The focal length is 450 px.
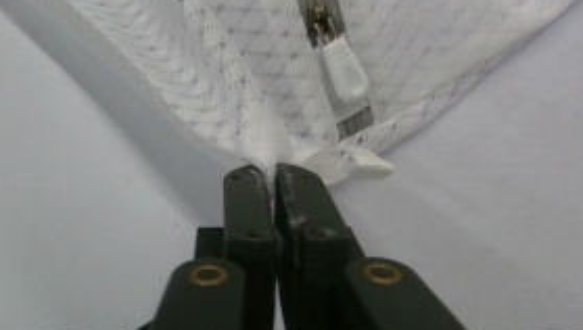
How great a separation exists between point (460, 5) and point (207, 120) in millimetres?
97

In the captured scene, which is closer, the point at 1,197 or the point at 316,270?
the point at 316,270

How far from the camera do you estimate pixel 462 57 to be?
0.546ft

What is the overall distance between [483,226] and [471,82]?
5.2cm

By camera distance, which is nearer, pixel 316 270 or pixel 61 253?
pixel 316 270

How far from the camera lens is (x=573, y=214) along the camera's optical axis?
0.145 metres

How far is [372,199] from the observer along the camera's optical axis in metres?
0.151

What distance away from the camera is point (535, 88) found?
0.165 metres

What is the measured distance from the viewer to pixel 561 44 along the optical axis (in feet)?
0.564

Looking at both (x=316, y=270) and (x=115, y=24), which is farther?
(x=115, y=24)

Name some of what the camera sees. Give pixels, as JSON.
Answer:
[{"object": "mesh bag", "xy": [239, 34]}]

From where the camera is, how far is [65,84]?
0.178 metres

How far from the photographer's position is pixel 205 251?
0.279ft

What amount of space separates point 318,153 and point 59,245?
0.315 ft

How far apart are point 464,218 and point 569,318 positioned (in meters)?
0.038

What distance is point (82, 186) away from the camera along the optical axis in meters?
0.158

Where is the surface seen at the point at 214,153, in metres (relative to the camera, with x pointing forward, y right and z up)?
(0.156, -0.027, 0.004)

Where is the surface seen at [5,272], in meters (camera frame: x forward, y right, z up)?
(0.148, -0.102, -0.038)
